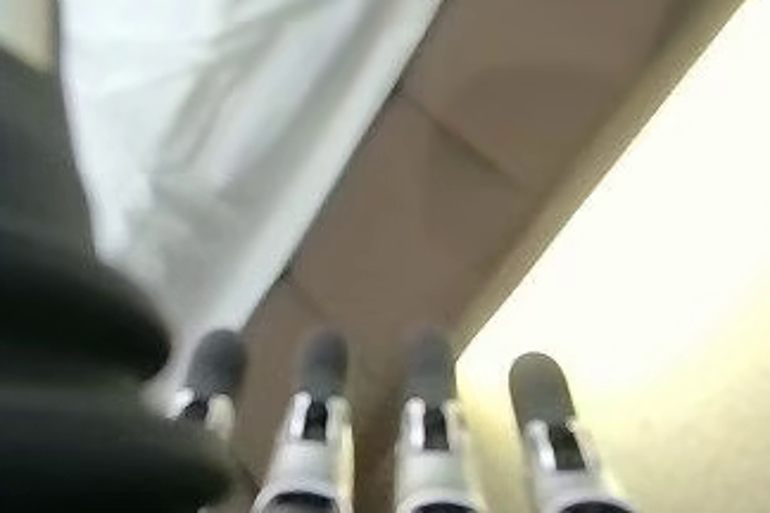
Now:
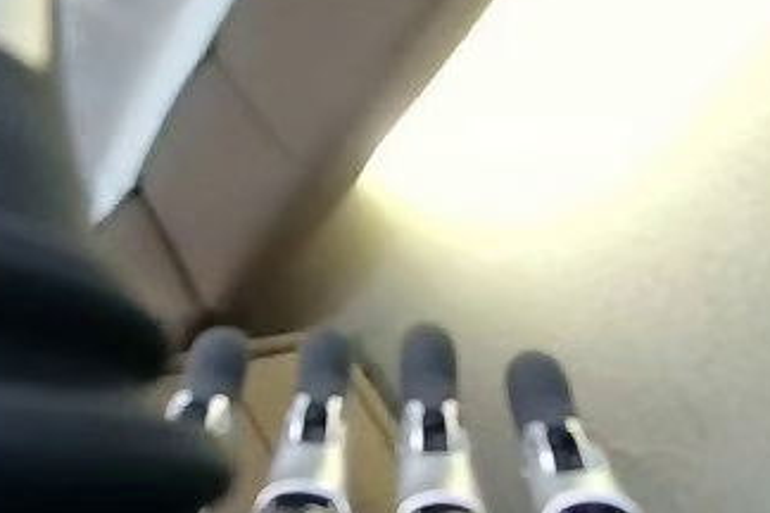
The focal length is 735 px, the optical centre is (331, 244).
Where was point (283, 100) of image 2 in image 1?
[366, 323]
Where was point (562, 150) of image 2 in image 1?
[646, 356]
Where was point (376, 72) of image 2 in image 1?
[460, 296]
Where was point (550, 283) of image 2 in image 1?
[652, 498]
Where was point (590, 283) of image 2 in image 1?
[698, 499]
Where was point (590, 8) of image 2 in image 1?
[657, 218]
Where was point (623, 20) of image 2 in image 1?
[693, 230]
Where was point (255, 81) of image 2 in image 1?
[335, 304]
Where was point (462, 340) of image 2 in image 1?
out of view
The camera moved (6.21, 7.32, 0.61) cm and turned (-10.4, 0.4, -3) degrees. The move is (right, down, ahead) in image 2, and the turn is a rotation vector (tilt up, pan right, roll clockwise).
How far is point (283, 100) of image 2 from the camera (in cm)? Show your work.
In image 1: (366, 323)
Lens distortion: small
Corrected for the turn = (366, 323) rotated by (10.4, -0.4, 3) degrees = (360, 191)
Disparity in y = 191 - 100 = 91 px
Pixels from centre = 191 - 244 = -53 px
Depth = (focal length × move down - pixels from centre × move ahead) / disparity = (735 × 7.32 - (-53) × 0.61) / 91 = (5380.2 - (-32.33)) / 91 = 5412.53 / 91 = 59.5 cm
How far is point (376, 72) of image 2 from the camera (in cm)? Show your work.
In image 1: (460, 296)
Lens distortion: small
Corrected for the turn = (460, 296) rotated by (10.4, -0.4, 3) degrees = (456, 169)
Disparity in y = 169 - 72 = 97 px
Pixels from centre = 169 - 244 = -75 px
Depth = (focal length × move down - pixels from centre × move ahead) / disparity = (735 × 7.32 - (-75) × 0.61) / 97 = (5380.2 - (-45.75)) / 97 = 5425.95 / 97 = 55.9 cm
